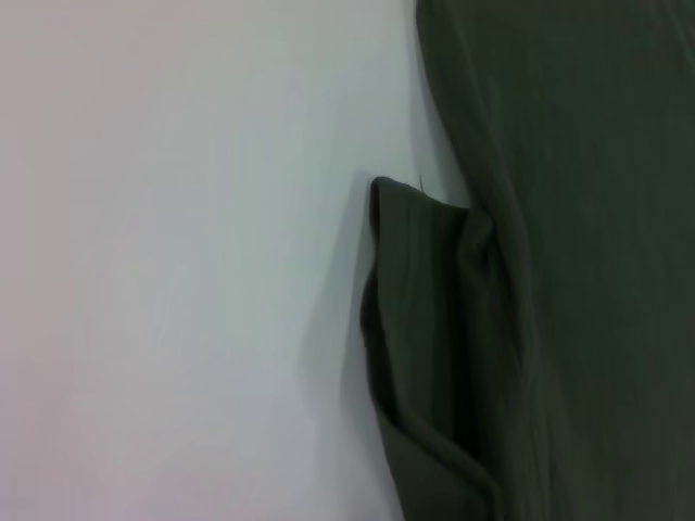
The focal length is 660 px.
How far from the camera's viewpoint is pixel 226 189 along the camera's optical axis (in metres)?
0.21

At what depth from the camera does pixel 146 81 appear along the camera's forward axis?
21.0 centimetres

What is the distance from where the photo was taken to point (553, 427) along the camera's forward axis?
0.761 feet

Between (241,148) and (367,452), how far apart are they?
0.10 meters

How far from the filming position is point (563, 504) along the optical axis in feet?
0.72

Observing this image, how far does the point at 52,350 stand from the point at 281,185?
0.09m

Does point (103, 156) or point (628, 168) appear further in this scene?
point (628, 168)

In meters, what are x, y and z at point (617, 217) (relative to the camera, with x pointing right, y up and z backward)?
(0.126, 0.021, -0.303)

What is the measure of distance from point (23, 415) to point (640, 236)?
26.3 cm

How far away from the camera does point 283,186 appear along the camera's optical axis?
0.22 meters

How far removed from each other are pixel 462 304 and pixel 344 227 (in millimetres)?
49

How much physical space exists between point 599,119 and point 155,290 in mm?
241

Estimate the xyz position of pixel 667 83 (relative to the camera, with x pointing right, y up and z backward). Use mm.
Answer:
(183, 102, -374)

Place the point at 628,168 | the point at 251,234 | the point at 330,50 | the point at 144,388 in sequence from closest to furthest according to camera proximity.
the point at 144,388 < the point at 251,234 < the point at 330,50 < the point at 628,168

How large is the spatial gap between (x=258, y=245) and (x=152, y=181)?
0.04 meters

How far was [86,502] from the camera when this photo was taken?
157 millimetres

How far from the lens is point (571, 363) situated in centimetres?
25.1

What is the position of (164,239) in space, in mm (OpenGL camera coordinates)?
(-51, 7, -192)

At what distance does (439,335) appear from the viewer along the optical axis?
0.22 metres

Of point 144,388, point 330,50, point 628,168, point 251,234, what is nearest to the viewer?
point 144,388

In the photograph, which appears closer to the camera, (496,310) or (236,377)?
(236,377)

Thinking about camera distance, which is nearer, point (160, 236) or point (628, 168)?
point (160, 236)

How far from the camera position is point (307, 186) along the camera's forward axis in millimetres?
226
